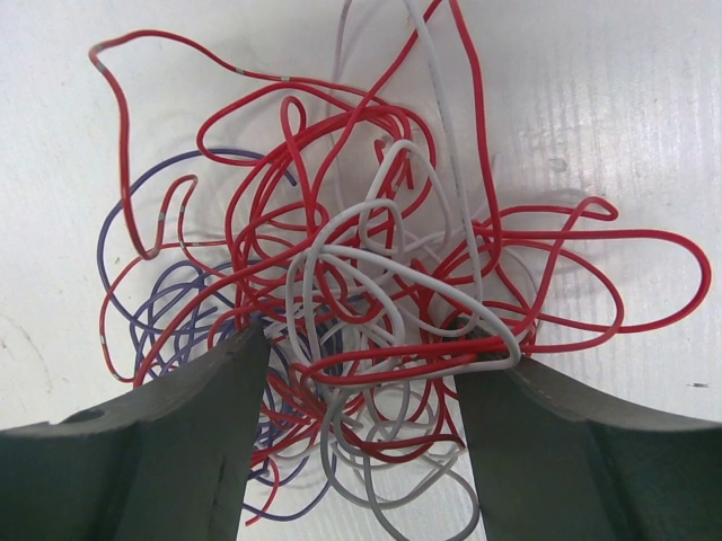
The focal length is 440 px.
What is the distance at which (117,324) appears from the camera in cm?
18.6

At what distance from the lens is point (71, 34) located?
0.15 metres

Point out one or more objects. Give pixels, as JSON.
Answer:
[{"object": "cables", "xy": [361, 281]}]

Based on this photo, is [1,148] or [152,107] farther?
[1,148]

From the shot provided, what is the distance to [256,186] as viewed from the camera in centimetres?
15.4

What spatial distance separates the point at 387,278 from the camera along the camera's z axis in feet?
0.44

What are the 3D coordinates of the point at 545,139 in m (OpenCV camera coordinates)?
(0.053, -0.040, 0.127)

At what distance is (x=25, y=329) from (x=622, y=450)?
23.8 cm

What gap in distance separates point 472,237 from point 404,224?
22mm

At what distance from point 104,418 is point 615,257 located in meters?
0.14

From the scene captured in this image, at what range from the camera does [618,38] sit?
0.383 ft

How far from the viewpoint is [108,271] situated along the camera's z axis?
0.587 ft

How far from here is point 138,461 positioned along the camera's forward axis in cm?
6.4

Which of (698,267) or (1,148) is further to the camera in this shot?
(1,148)

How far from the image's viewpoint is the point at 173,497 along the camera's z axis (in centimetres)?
7.5

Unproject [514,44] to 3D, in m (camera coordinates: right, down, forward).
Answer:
(0.043, -0.065, 0.123)

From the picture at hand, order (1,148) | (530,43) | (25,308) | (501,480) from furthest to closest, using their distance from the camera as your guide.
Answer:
(25,308) > (1,148) > (530,43) > (501,480)

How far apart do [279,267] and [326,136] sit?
0.05 metres
